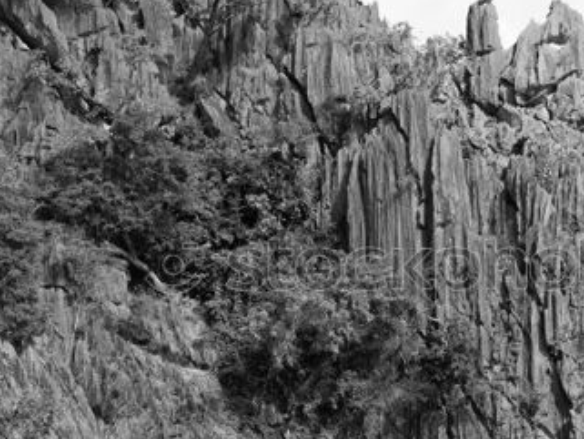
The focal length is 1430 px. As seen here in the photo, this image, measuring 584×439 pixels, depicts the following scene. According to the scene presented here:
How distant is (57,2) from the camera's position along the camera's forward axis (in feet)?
191

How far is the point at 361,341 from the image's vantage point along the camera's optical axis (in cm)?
4893

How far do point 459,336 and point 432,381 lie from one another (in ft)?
6.00

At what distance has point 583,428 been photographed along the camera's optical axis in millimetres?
48056

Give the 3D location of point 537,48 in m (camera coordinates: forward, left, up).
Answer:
(62.88, -10.81, 7.55)

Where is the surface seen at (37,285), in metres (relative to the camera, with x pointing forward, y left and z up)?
(45.62, 7.92, -2.06)

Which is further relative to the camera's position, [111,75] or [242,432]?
[111,75]

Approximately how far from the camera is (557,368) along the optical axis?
1921 inches

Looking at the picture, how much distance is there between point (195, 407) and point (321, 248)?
8606 mm

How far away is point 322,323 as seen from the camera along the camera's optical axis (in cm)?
4813

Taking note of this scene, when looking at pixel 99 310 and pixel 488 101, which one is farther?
pixel 488 101

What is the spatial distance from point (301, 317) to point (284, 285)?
5.94 feet

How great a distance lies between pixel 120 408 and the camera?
1796 inches

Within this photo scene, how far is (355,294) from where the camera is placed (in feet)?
160

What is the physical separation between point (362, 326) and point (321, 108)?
38.3ft

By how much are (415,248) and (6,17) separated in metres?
18.5

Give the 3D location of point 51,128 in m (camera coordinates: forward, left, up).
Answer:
(53.57, 8.73, 3.31)

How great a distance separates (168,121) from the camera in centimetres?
5622

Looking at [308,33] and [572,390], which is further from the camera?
[308,33]

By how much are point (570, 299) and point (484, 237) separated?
3.87 m

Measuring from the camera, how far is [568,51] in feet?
207
